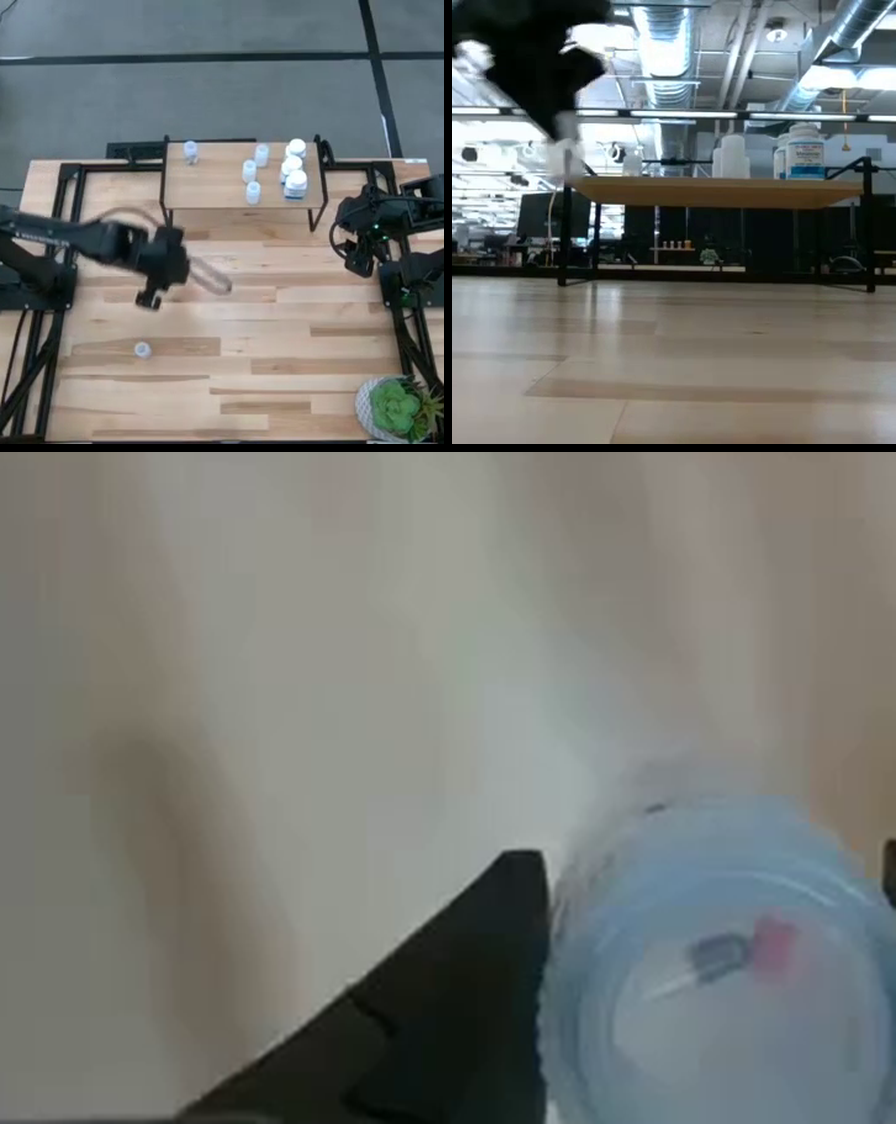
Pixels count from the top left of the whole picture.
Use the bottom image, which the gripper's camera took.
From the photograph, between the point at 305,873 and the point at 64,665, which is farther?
the point at 64,665

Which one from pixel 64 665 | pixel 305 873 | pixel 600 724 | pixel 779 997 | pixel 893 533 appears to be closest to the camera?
pixel 779 997

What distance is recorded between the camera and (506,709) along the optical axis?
0.841ft

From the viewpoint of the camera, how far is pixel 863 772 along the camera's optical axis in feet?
0.75

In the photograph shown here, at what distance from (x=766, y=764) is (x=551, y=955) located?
16.1cm

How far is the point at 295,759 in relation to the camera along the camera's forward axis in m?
0.28

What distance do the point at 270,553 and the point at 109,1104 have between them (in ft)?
0.47

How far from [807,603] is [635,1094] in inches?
6.73

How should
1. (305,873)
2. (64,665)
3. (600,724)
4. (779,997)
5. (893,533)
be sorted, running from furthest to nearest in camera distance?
(64,665), (305,873), (600,724), (893,533), (779,997)

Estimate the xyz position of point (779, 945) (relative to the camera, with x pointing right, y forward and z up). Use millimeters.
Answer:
(25, 82, -12)

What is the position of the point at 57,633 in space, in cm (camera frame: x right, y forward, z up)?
(-9.8, 29.9, 4.0)

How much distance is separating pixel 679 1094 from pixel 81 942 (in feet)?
0.80

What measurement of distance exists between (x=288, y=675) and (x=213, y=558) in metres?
0.04

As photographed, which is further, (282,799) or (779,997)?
(282,799)

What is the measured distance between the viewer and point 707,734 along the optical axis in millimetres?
240

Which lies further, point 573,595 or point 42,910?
point 42,910

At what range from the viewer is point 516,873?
103 mm

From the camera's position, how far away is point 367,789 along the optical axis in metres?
0.27

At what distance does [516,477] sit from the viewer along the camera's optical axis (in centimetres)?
25.2

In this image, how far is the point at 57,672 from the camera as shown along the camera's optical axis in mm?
299

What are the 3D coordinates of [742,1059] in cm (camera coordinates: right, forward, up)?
(2.2, 8.3, -2.0)

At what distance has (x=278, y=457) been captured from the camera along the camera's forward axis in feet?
0.90
